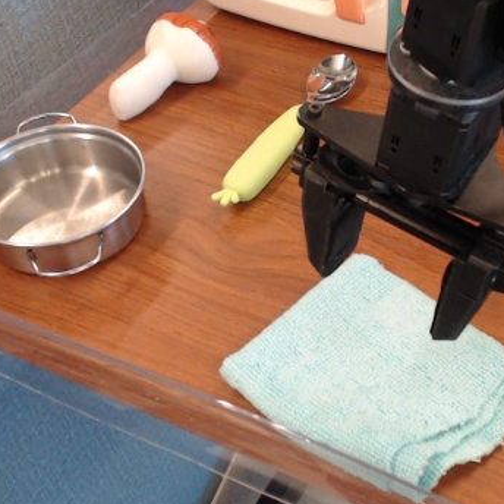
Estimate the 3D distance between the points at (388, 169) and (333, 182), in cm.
2.9
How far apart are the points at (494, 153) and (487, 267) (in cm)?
4.5
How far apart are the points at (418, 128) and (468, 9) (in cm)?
4.8
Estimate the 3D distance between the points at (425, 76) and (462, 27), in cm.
2.1
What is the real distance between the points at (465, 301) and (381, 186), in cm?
5.2
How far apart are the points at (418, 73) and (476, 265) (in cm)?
7.2
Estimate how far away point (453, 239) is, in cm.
31.7
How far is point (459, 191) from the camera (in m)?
0.305
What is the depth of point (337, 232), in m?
0.345
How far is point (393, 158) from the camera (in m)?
0.302
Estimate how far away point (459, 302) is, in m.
0.321
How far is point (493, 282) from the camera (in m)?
0.313
